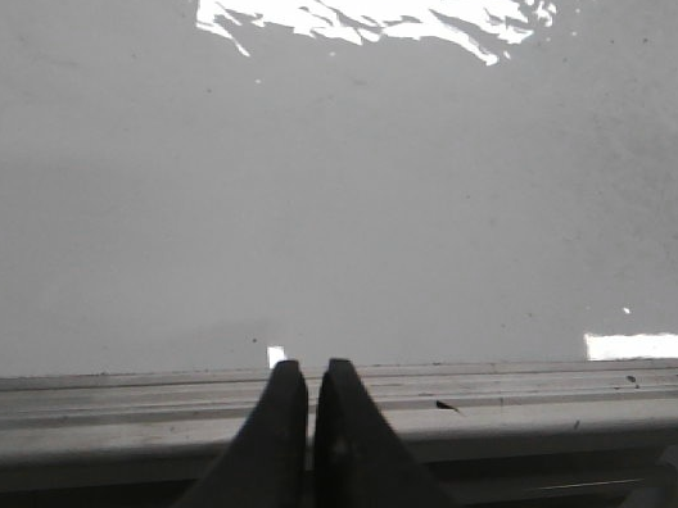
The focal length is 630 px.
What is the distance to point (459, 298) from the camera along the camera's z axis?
0.600ft

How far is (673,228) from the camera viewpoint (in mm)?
205

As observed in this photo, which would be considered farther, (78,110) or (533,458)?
(533,458)

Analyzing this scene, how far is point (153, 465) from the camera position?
150 millimetres

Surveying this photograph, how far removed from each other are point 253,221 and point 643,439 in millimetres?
128

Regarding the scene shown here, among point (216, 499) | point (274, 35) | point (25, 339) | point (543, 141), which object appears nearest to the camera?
point (216, 499)

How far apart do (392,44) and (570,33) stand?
60 millimetres

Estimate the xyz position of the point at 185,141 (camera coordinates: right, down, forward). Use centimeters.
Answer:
(-4.0, -3.0, 16.4)

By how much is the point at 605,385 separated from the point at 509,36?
10.8 cm

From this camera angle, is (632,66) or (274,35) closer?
(274,35)

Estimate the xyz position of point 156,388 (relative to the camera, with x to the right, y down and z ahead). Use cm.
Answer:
(-4.6, 3.3, 15.8)

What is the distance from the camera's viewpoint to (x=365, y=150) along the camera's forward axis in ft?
0.583

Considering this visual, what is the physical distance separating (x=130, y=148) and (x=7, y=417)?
7.0 cm

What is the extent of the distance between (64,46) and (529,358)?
0.153 m

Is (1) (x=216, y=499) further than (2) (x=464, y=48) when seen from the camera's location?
No

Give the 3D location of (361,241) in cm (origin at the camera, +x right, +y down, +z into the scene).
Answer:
(0.6, -0.3, 17.6)

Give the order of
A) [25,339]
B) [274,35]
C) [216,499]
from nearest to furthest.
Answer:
[216,499]
[25,339]
[274,35]

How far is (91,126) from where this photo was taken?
0.158 metres

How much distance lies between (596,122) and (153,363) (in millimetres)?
150

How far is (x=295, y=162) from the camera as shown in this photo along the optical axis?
172 mm

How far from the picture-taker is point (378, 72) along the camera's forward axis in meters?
0.180

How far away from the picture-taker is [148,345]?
0.521 feet

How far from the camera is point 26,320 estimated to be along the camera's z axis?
0.152 m
